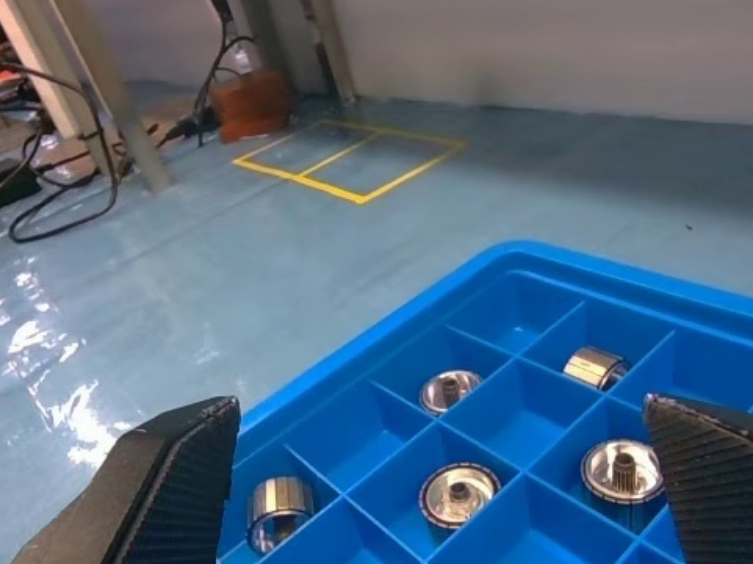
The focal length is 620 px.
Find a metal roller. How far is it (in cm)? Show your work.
Position in the image: (279, 506)
Edge pixels: (247, 537), (304, 481)
Size in pixels = sqrt((304 - 247)**2 + (537 - 481)**2) = 80 px
Actual size ~ 3.4 cm
Distance = focal length * actual size / size in pixels = 620 * 3.4 / 80 = 26.4 cm
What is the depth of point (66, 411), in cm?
44.7
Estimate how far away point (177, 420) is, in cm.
8.6
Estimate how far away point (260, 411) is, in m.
0.29
